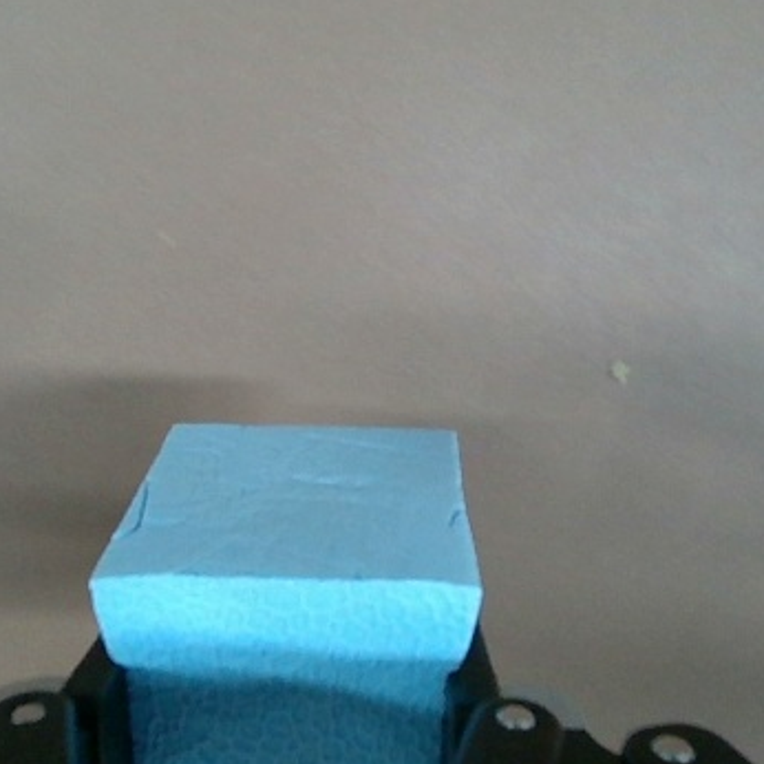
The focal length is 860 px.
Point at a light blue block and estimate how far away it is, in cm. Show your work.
Position in the image: (288, 586)
Endpoints: (109, 649), (467, 649)
Size in pixels = 467 - 109 = 358 px
Physical size ≈ 5.2 cm
Distance from the camera = focal length · physical size / size in pixels = 860 · 5.2 / 358 = 12.5 cm
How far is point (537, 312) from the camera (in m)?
0.26
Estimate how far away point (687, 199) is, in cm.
26.6
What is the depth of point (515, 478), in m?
0.27
